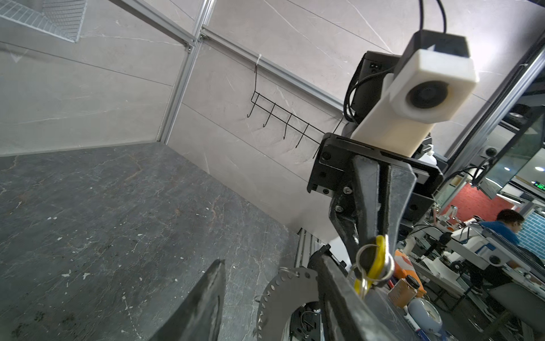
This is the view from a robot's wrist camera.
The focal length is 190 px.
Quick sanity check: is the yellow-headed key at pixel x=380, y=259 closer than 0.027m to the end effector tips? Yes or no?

No.

